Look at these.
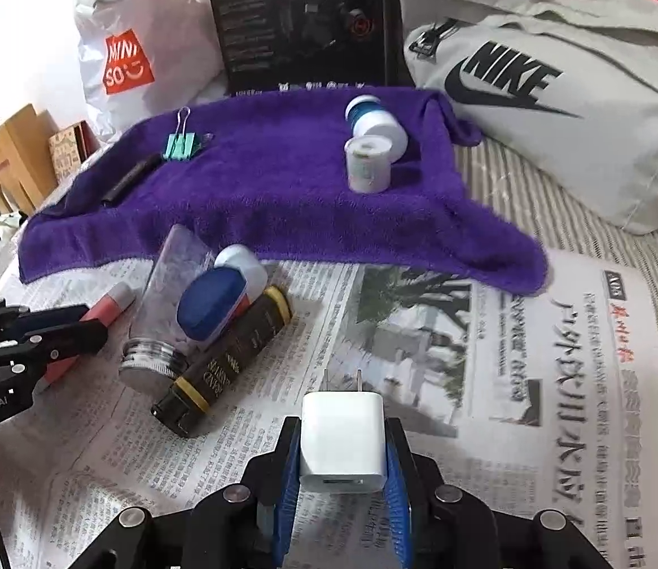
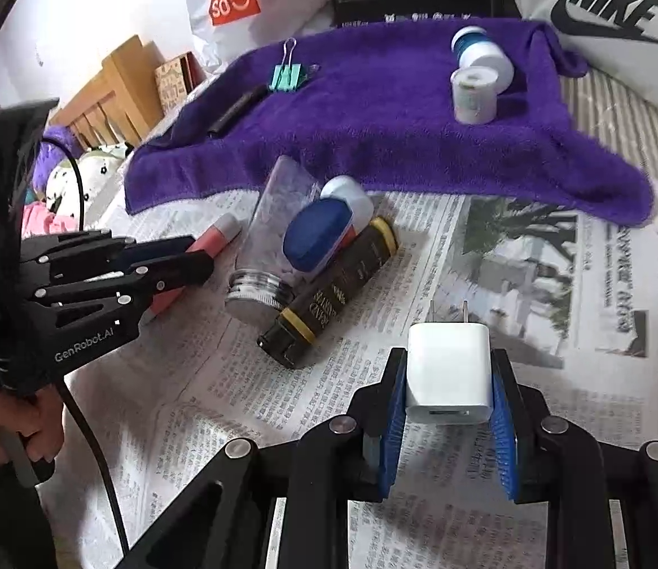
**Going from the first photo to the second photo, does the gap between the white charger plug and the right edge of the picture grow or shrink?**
shrink

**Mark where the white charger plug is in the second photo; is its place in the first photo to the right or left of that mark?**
left

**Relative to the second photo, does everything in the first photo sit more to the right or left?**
left

